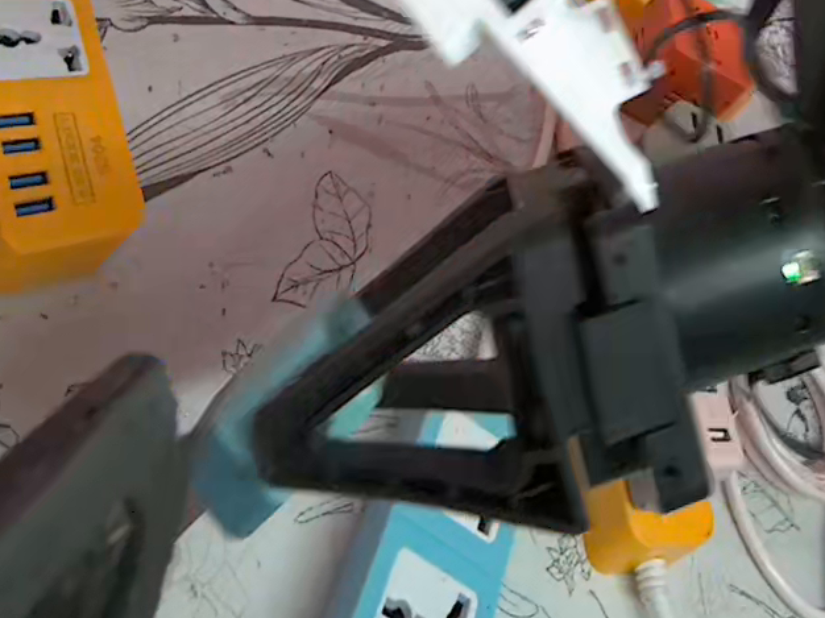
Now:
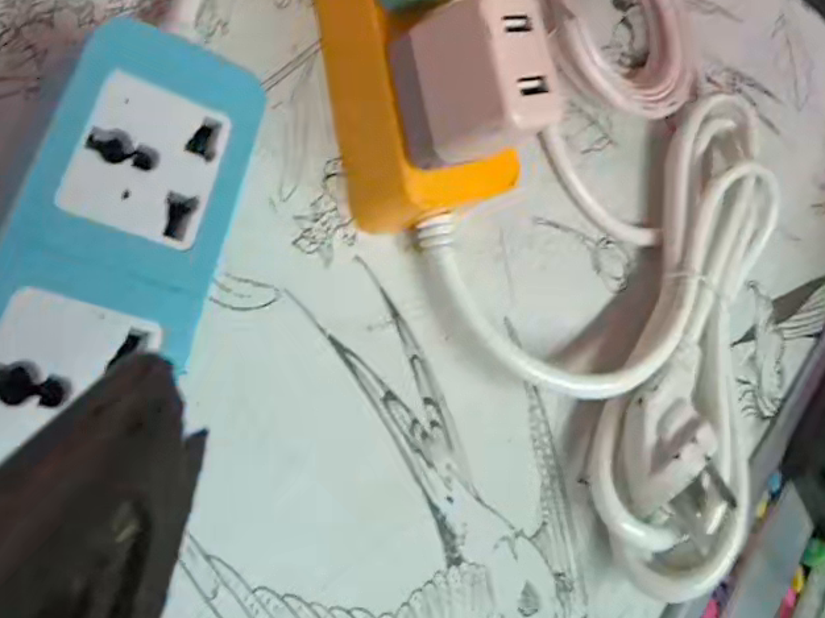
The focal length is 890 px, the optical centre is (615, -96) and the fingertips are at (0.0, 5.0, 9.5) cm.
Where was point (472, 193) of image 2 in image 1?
[678, 539]
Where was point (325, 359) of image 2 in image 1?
out of view
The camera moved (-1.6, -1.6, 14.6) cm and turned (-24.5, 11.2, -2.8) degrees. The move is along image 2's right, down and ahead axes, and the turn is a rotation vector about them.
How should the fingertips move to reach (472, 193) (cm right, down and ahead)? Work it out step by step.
In image 1: (678, 539)
Lens distortion: small, but non-square pixels can throw off triangulation
Estimated depth ≈ 28.4 cm
Right of the camera ≈ -4.5 cm
Down from the camera ≈ 8.6 cm
Offset = (right, down, depth) - fingertips = (-4.5, 8.6, 28.4) - (0.0, 5.0, 9.5) = (-4.5, 3.6, 18.9) cm
Is that point where the fingertips would close? no
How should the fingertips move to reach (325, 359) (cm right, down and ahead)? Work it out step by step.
In image 1: out of view, so can't triangulate
Estimated depth ≈ 26.1 cm
Right of the camera ≈ -8.5 cm
Down from the camera ≈ 12.5 cm
Offset = (right, down, depth) - fingertips = (-8.5, 12.5, 26.1) - (0.0, 5.0, 9.5) = (-8.5, 7.5, 16.6) cm
Is that point where the fingertips would close? no
